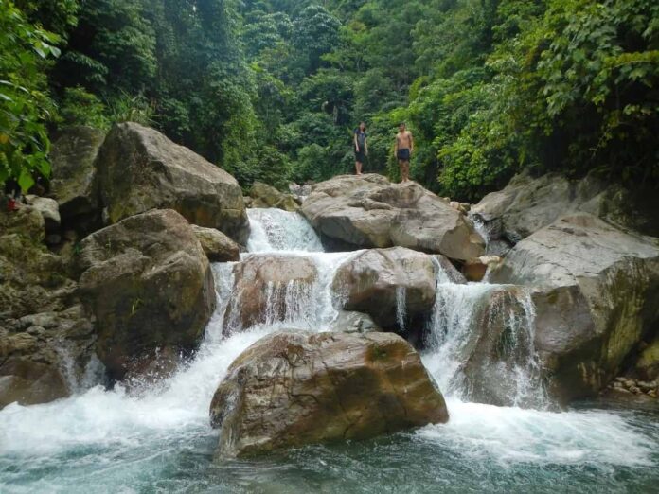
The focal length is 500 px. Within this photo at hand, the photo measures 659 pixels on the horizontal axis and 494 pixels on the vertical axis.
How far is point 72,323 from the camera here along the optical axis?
8219 millimetres

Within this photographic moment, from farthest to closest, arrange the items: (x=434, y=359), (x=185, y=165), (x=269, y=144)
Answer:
(x=269, y=144), (x=185, y=165), (x=434, y=359)

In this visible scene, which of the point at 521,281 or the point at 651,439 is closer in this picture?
the point at 651,439

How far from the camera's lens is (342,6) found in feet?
143

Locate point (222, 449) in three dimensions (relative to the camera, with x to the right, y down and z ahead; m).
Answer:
(-1.22, 2.30, 5.69)

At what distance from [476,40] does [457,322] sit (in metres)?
17.0

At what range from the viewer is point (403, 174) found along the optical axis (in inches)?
653

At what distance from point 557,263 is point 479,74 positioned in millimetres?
14163

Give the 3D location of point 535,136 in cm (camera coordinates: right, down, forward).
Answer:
(488, -261, 1191)

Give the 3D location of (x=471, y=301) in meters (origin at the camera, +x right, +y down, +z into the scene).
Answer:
(2.37, 0.91, 8.38)

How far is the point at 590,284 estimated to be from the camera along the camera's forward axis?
310 inches

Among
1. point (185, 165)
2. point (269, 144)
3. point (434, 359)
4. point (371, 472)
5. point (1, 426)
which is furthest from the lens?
point (269, 144)

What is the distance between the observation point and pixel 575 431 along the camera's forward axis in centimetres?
637

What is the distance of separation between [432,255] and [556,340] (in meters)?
3.62

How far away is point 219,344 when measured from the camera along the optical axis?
8.61 metres

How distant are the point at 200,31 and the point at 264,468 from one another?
1526cm

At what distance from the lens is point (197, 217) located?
423 inches

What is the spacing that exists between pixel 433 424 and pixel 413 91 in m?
22.3

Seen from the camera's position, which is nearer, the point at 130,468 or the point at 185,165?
the point at 130,468

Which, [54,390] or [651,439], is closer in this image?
[651,439]

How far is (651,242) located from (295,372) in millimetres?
7106

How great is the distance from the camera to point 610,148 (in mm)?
10391

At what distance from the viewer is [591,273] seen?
802 centimetres
